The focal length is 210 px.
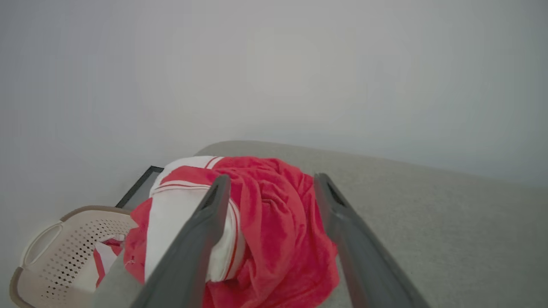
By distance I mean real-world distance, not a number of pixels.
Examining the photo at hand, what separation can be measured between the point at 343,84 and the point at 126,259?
1.361 feet

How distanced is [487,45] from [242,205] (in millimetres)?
432

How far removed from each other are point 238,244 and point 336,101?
0.332 metres

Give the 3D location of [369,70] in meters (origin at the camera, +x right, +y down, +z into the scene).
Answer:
(0.169, -0.135, 0.366)

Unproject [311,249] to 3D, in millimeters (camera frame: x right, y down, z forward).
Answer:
(37, 99, 202)

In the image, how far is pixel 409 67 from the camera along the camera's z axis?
35.0cm

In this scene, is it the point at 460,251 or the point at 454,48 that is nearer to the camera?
the point at 460,251

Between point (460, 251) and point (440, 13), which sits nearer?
point (460, 251)

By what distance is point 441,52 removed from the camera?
0.325 metres

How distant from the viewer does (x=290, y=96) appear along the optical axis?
42.8 cm

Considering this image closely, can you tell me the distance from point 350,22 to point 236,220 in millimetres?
330

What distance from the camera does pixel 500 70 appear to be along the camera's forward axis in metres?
0.323

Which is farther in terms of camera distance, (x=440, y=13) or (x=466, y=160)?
(x=466, y=160)

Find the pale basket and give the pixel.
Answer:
(55, 248)

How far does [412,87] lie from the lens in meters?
0.371

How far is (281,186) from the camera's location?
0.828 ft

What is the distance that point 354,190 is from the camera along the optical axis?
0.298 metres

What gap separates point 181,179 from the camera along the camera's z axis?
243mm
